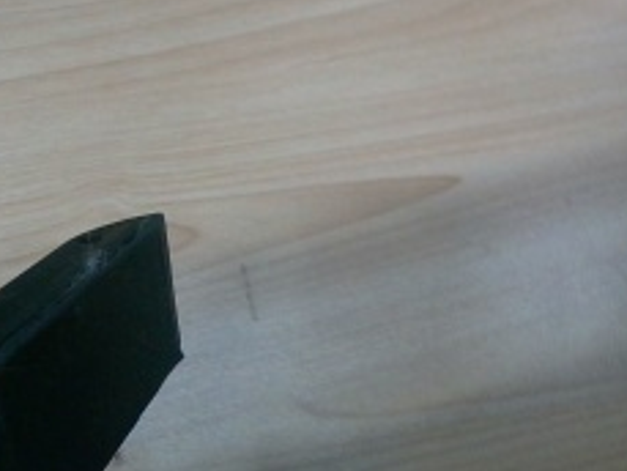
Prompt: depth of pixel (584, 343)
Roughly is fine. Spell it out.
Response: One hundred thirty-nine millimetres.

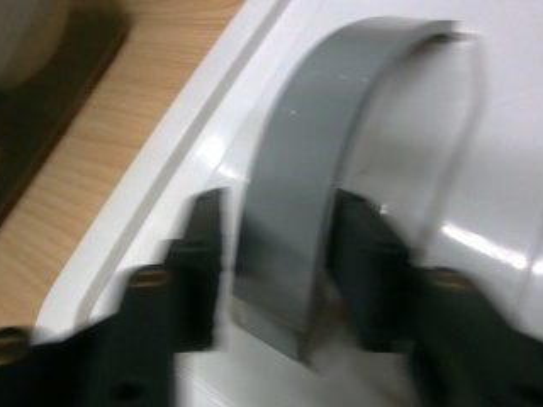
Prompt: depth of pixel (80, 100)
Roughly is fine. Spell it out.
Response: One hundred ninety-one millimetres.

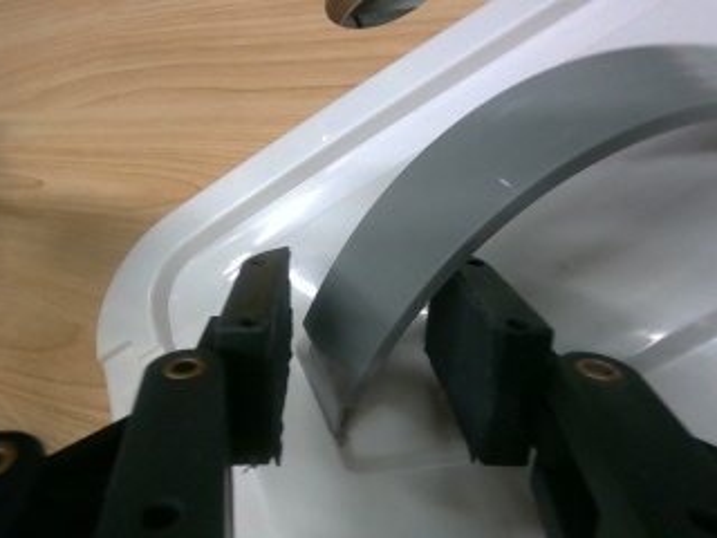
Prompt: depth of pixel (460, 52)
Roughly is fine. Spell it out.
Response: One hundred fifty-five millimetres.

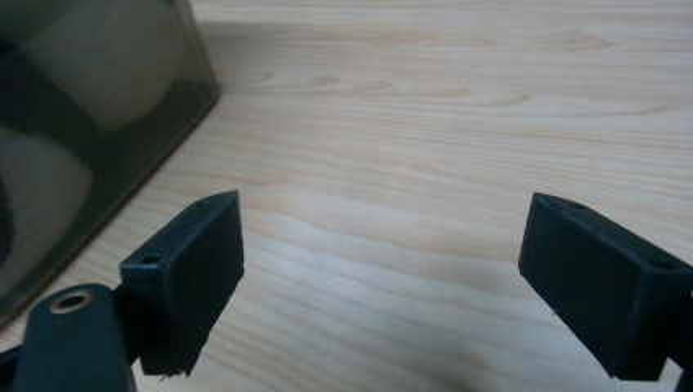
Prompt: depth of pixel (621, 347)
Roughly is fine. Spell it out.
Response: Sixty-five millimetres.

